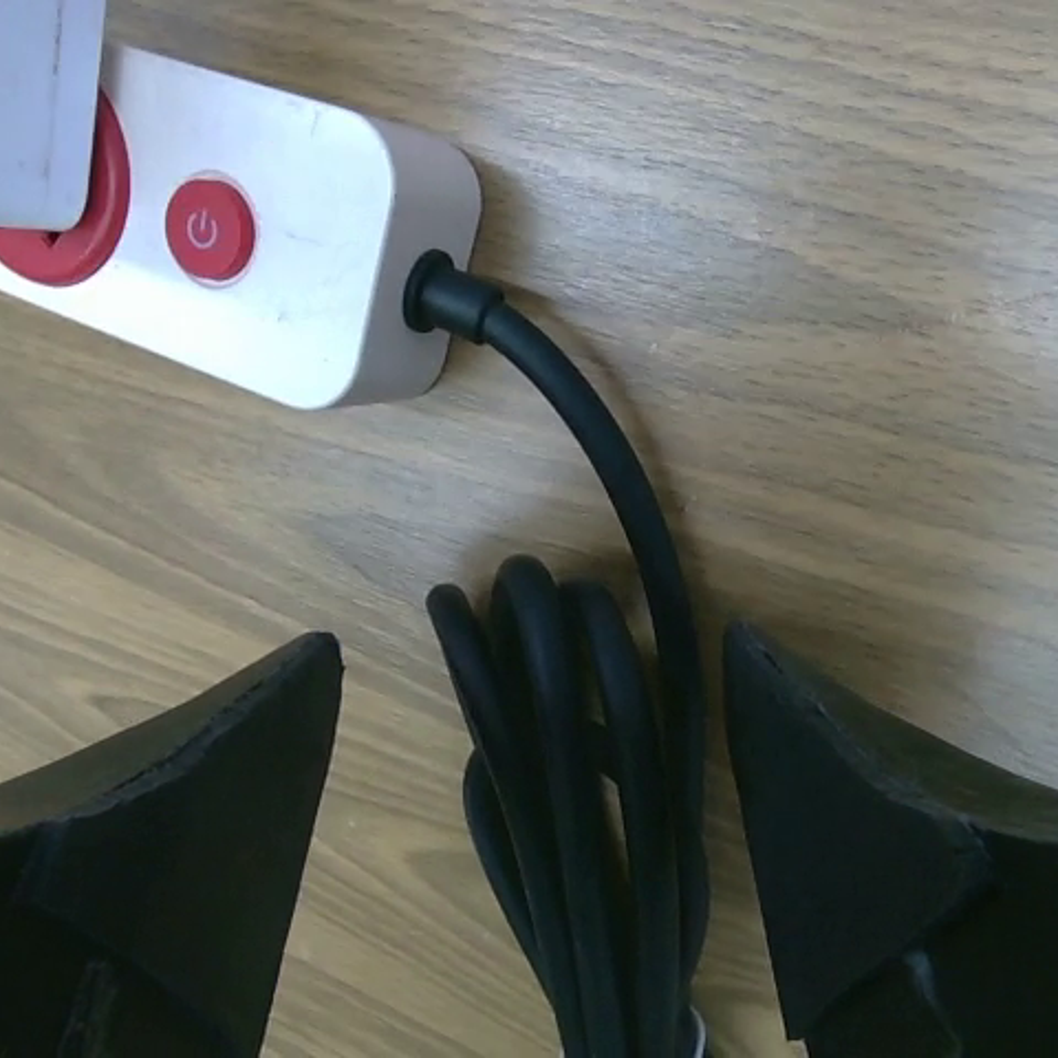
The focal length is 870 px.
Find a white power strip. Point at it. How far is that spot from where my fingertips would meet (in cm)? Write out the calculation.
Where the fingertips would meet: pixel (529, 648), depth ≈ 14.9 cm
White power strip: pixel (298, 208), depth ≈ 13.0 cm
Ahead = object depth − fingertip depth = 13.0 − 14.9 = -1.9 cm
Right of the fingertips ≈ -3.4 cm
Down from the fingertips ≈ -6.8 cm
Straight-line distance = √(ahead² + right² + down²) = √((-1.9)² + (-3.4)² + (-6.8)²) = 7.8 cm
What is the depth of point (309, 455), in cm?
17.4
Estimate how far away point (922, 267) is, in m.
0.13
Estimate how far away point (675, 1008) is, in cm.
15.0
